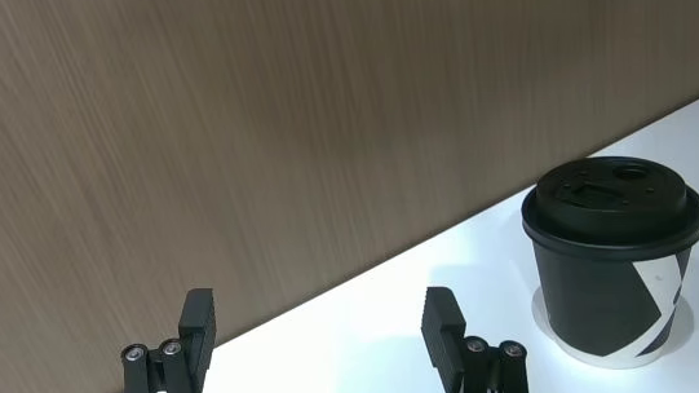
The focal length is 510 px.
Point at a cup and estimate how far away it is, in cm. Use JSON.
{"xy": [614, 224], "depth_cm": 25.6}
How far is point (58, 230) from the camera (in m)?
0.35
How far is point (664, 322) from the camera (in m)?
0.28
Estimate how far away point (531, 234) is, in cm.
28.6
